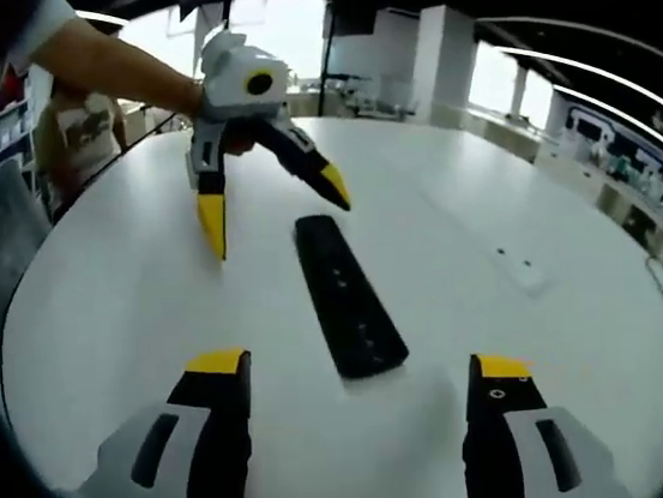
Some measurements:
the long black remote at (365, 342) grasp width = 4 cm
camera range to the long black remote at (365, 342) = 14 cm
